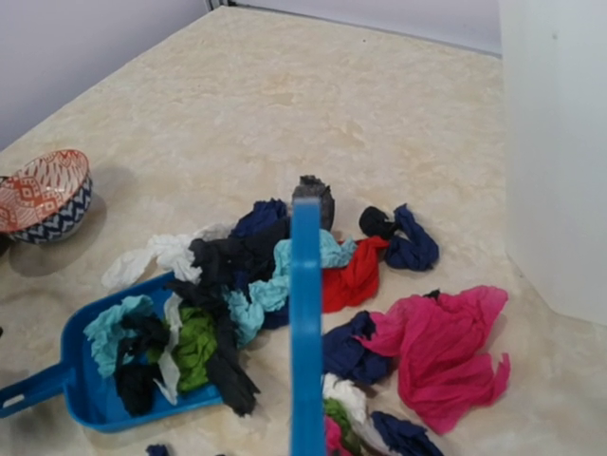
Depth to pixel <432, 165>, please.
approximately 438 mm
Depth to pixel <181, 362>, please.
approximately 328 mm
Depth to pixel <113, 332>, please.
approximately 335 mm
